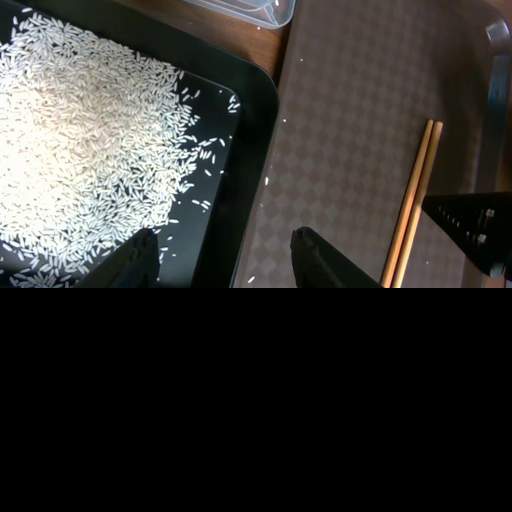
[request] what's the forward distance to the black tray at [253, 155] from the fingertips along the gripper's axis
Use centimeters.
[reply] Approx. 12.0 centimeters.
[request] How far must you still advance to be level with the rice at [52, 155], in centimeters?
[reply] 9.6 centimeters in the pointing direction.
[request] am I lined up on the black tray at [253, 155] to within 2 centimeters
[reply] No.
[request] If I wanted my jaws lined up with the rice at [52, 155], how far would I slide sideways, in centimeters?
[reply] My estimate is 10.7 centimeters left.
